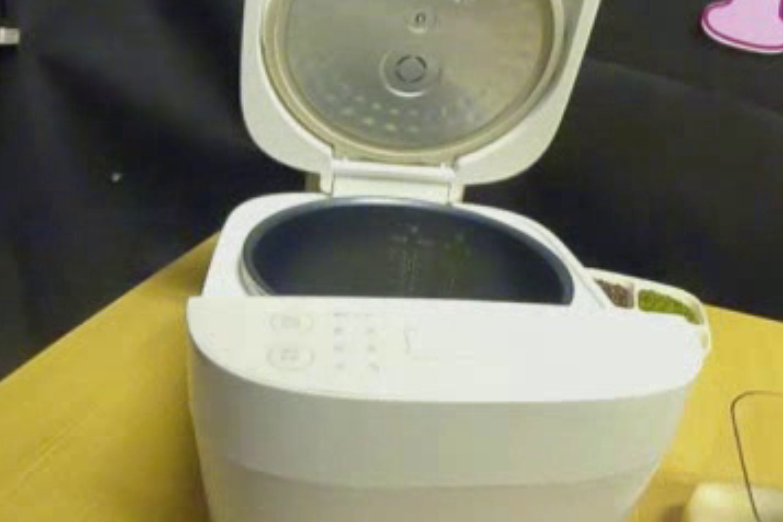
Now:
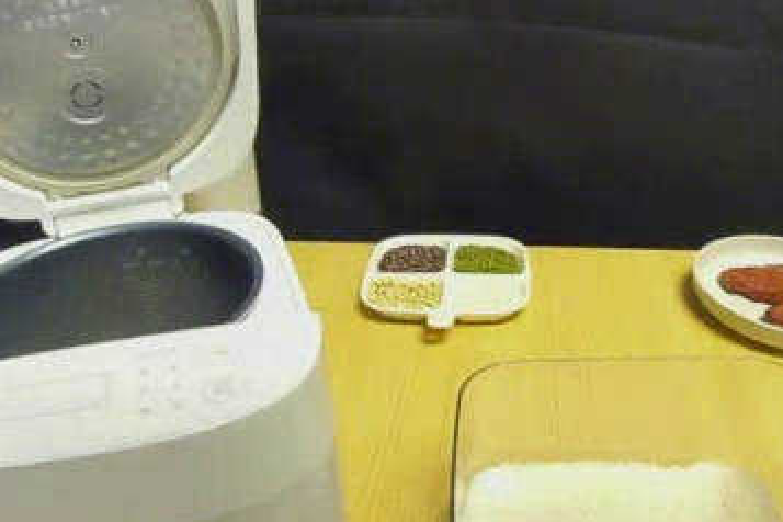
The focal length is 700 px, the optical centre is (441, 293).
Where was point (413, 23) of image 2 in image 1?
[636, 75]
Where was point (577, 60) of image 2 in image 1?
[778, 141]
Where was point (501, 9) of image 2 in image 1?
[718, 82]
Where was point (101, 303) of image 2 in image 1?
[358, 270]
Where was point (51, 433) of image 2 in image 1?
[489, 374]
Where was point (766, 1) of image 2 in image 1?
out of view
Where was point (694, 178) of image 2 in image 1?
out of view
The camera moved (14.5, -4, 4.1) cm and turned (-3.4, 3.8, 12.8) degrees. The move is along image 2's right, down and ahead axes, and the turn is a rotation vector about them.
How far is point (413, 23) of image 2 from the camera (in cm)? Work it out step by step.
Same point in image 1: (636, 75)
Lens distortion: too large to triangulate
Depth: about 70.7 cm
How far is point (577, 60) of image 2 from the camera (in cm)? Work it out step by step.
Same point in image 1: (778, 141)
Lens distortion: too large to triangulate
Depth: about 72.2 cm
